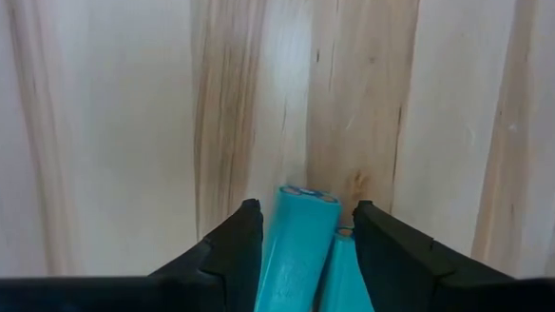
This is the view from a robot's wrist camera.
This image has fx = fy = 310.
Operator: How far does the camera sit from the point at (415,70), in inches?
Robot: About 4.9 inches.
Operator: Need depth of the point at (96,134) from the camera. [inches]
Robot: About 4.4 inches.
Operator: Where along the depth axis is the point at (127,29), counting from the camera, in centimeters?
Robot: About 10.6 centimeters.
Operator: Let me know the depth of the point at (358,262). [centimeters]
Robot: About 9.8 centimeters.
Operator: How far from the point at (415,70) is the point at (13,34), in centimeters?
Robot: About 14.5 centimeters.
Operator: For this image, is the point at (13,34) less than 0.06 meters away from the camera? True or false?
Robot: False.
